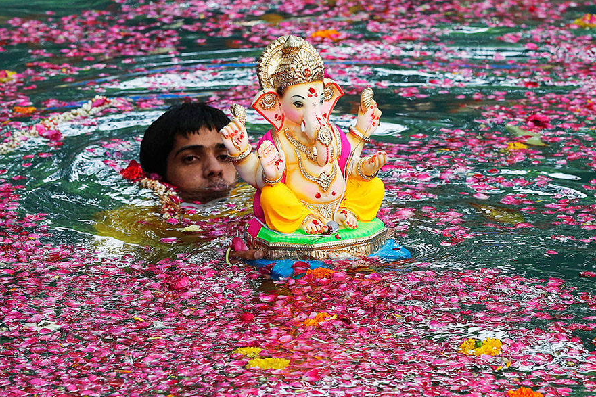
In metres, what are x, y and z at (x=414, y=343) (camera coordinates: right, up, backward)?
(0.53, -0.66, -9.31)

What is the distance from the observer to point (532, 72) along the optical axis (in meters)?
17.8

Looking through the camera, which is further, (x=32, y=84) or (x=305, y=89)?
(x=32, y=84)

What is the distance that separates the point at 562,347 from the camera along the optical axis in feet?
30.0

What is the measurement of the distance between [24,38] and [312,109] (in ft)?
35.5

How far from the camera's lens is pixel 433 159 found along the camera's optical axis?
14.2 m

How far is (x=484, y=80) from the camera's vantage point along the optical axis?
17483mm

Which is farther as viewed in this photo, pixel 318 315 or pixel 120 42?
pixel 120 42

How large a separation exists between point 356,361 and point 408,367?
0.25m

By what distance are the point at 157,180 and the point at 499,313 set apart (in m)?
4.47

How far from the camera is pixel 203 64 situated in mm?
18930

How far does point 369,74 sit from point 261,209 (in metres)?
7.45

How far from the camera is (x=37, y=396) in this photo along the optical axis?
856 cm

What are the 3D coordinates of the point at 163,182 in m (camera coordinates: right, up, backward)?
(-0.91, 0.11, -13.87)

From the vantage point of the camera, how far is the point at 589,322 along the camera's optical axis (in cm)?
954

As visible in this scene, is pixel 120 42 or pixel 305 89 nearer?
pixel 305 89

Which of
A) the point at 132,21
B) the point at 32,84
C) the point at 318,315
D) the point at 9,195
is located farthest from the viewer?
the point at 132,21

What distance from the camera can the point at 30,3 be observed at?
2295cm

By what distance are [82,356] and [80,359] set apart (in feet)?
0.21

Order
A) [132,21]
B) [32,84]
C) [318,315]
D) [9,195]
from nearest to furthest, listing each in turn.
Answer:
1. [318,315]
2. [9,195]
3. [32,84]
4. [132,21]

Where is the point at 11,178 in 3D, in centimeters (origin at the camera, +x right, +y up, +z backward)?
(-196, 13, -1406)

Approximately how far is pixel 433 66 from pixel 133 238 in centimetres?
662

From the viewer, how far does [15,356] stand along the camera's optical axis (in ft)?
30.4
